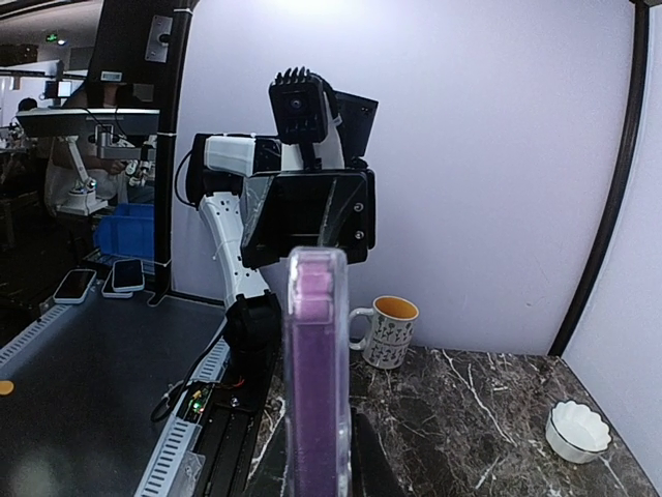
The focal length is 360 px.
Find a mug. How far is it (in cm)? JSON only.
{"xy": [385, 344], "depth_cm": 62.1}
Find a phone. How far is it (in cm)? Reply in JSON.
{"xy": [127, 271], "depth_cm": 76.7}
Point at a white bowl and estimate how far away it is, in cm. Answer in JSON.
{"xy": [577, 434], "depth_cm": 47.6}
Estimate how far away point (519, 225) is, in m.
0.696
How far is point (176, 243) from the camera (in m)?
0.738
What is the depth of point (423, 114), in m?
0.628
